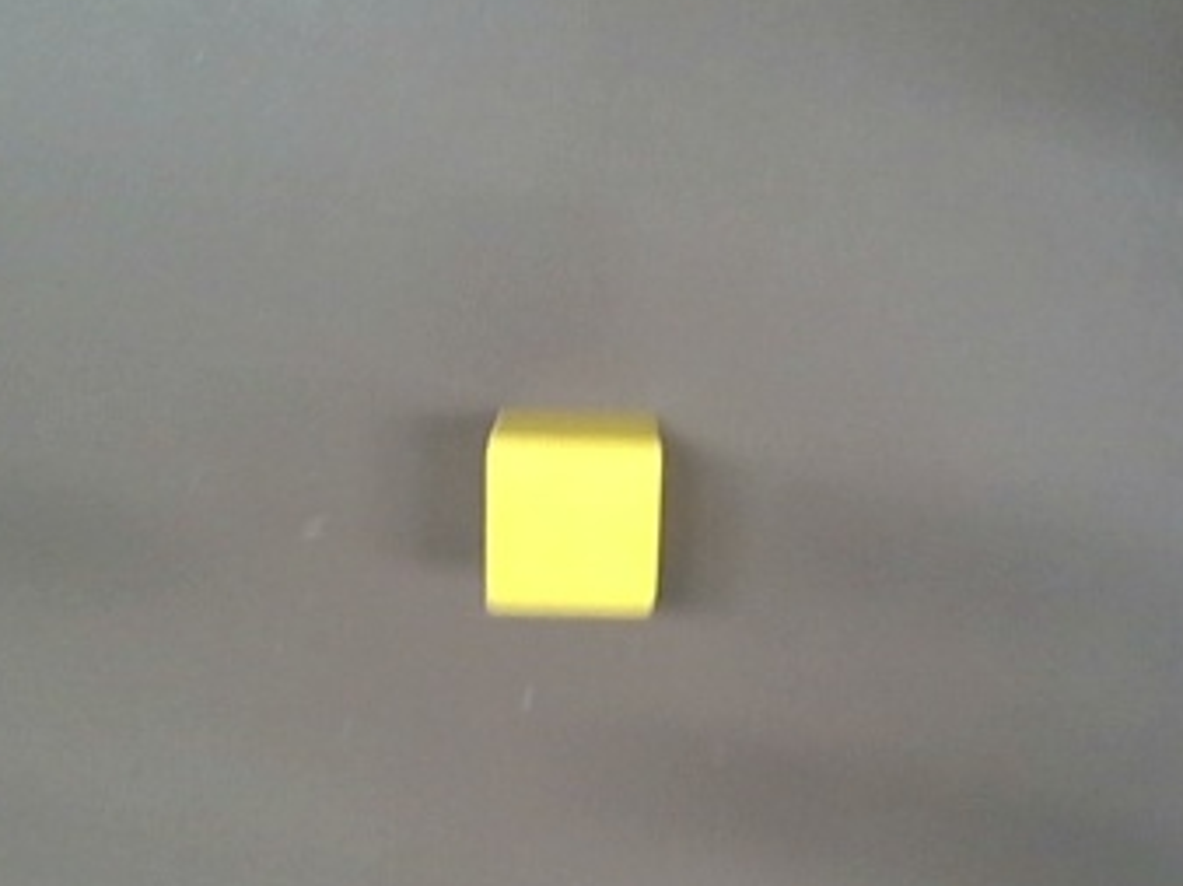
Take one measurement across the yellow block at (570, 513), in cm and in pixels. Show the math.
Real size ≈ 4.8 cm
Opposite edges: (488, 513), (659, 513)
Size in pixels = 659 - 488 = 171 px
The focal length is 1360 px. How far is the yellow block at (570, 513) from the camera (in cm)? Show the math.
Distance = focal length · real size / size in pixels = 1360 · 4.8 / 171 = 38.2 cm
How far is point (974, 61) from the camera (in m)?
0.396
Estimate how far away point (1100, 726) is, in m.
0.453
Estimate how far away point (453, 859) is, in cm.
46.9
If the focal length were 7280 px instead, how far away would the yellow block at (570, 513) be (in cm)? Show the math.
Distance = focal length · real size / size in pixels = 7280 · 4.8 / 171 = 204.4 cm
